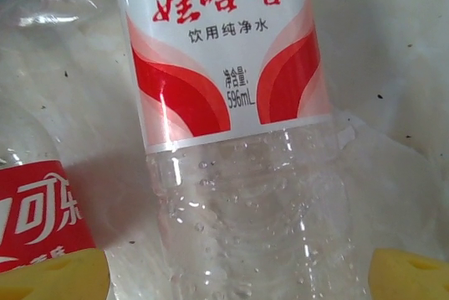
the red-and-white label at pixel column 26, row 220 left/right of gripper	left
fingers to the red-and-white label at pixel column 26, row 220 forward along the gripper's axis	1.4 centimeters
